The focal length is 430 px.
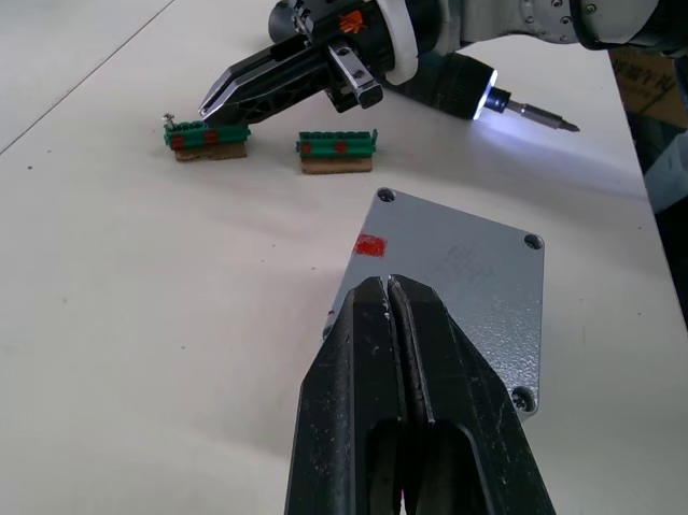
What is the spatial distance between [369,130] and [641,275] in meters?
0.19

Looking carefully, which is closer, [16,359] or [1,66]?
[16,359]

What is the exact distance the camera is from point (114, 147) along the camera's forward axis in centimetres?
25.6

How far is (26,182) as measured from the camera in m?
0.23

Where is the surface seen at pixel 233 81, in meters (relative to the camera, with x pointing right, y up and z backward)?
(-0.060, 0.095, -0.228)

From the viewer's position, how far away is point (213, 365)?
18.5cm

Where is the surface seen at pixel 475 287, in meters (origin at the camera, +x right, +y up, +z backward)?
(0.049, -0.011, -0.158)

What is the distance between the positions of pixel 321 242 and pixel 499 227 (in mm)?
95

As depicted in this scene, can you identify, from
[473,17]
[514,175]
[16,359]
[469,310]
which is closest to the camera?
[469,310]

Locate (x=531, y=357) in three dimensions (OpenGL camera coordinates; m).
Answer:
(0.063, -0.034, -0.142)

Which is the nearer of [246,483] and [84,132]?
[246,483]

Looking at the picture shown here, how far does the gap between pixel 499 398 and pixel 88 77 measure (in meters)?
0.34

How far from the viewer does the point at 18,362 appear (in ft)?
0.58

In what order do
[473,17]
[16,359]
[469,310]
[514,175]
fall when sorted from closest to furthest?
[469,310] → [16,359] → [473,17] → [514,175]

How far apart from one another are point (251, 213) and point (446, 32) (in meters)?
0.15

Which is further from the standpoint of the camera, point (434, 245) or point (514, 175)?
point (514, 175)

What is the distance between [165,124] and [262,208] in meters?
0.08

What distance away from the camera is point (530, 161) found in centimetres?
29.2

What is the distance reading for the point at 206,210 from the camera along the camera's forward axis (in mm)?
235

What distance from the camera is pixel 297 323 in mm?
202

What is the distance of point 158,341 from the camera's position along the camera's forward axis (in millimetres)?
188

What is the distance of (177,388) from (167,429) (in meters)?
0.02

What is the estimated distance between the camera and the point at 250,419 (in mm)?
174
